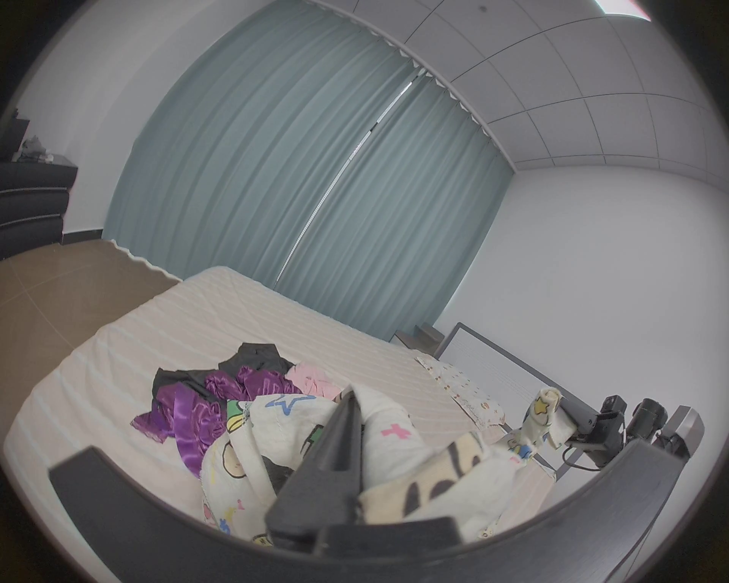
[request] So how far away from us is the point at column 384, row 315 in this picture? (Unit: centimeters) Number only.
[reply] 186
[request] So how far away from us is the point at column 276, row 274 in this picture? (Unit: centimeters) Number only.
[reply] 142
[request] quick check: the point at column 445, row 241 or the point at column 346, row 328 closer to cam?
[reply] point at column 346, row 328
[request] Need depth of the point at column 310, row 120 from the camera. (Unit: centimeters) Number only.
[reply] 114
